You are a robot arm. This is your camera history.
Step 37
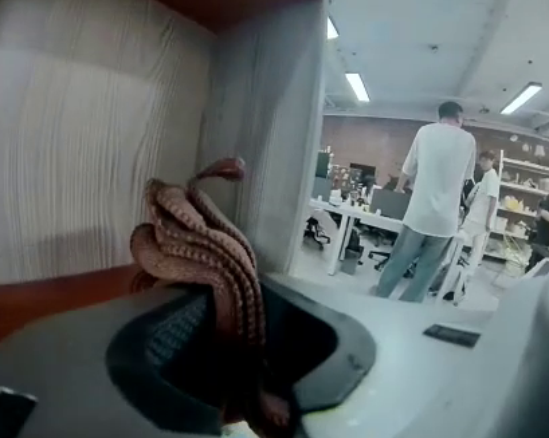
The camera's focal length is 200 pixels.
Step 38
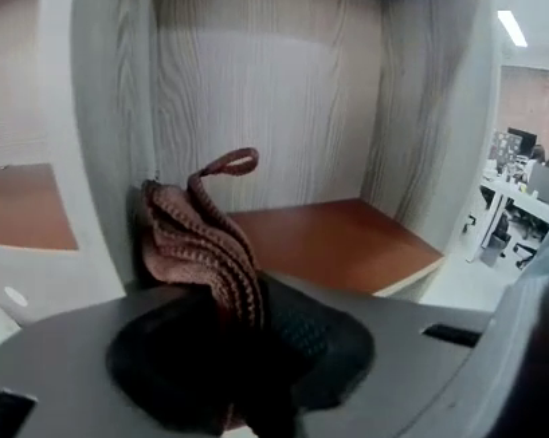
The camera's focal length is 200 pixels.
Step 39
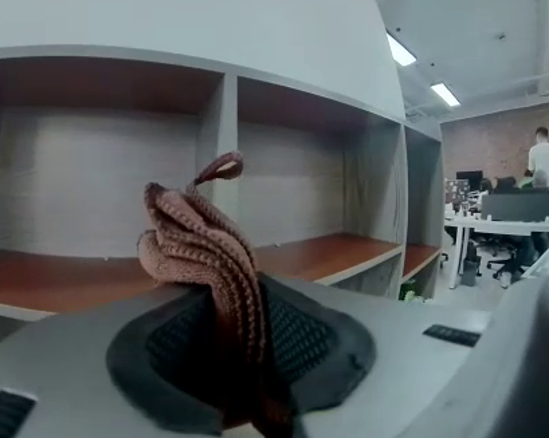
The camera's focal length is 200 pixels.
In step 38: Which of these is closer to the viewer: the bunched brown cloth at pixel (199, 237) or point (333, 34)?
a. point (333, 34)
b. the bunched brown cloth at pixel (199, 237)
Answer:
b
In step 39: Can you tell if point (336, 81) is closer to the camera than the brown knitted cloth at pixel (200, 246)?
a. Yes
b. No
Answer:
b
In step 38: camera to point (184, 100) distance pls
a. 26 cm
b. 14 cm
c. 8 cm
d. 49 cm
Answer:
b
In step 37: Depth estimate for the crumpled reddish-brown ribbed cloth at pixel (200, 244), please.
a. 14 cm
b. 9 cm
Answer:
b
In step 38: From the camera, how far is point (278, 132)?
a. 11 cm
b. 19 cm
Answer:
b
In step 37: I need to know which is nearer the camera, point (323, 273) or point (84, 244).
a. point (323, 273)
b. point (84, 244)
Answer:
b
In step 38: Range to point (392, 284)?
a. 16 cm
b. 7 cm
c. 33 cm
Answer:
a
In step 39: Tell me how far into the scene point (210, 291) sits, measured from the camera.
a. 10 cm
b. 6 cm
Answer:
a
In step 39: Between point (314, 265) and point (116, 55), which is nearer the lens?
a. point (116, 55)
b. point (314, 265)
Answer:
a
